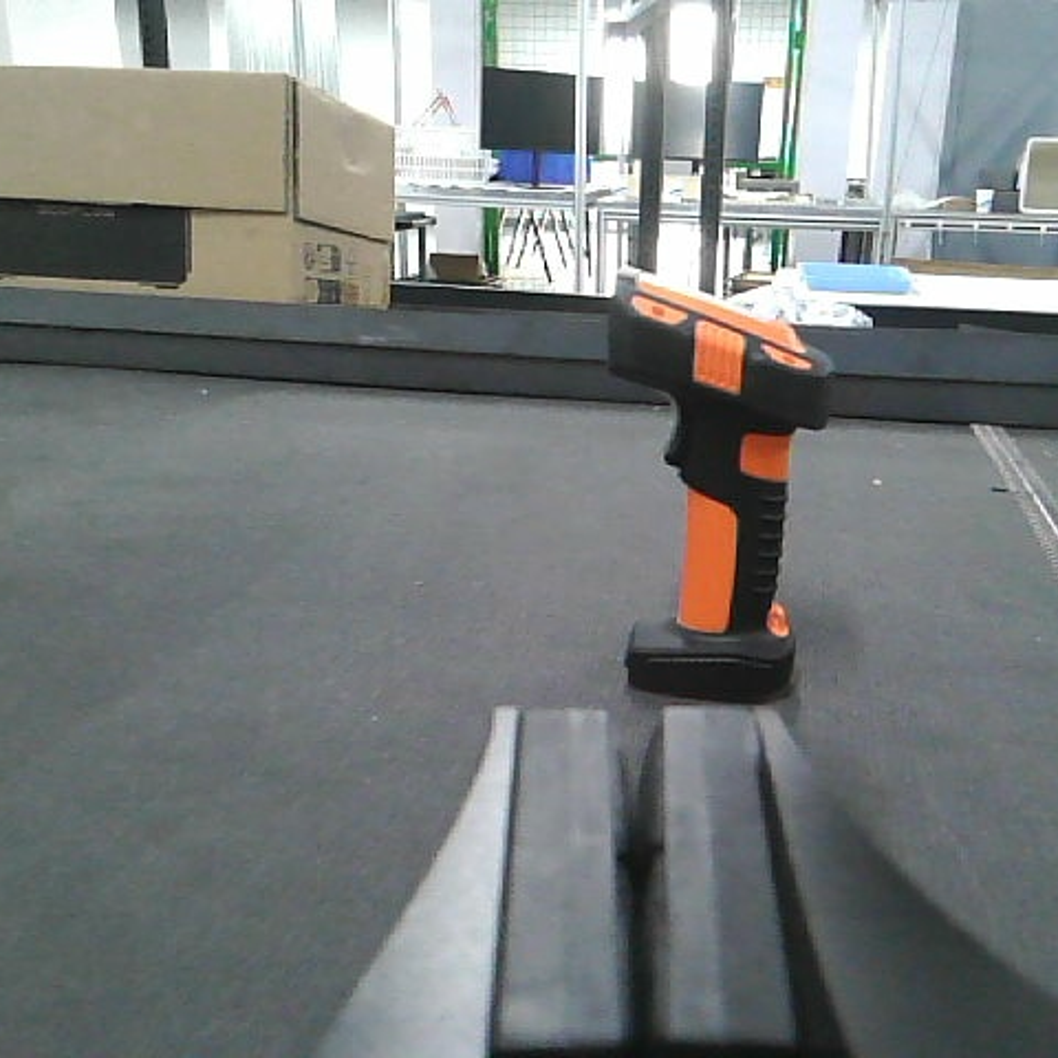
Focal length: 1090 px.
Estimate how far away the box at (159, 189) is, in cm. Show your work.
True span ≈ 21.7 cm
Edge pixels: (155, 291), (164, 71)
Apparent span = sqrt((164 - 155)^2 + (291 - 71)^2) = 220 px
Distance = focal length * true span / apparent span = 1090 * 21.7 / 220 = 107.5 cm
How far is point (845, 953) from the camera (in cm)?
7.8
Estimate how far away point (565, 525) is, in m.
0.727
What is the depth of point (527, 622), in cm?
57.9
